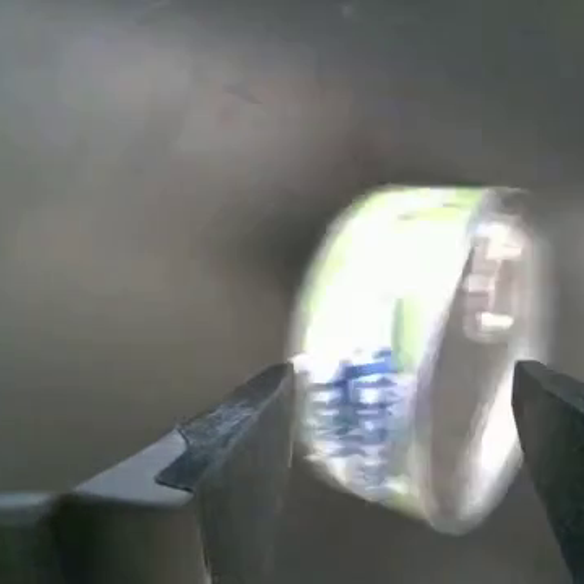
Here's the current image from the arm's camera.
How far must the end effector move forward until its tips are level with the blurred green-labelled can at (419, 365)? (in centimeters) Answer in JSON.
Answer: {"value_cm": 0.9}
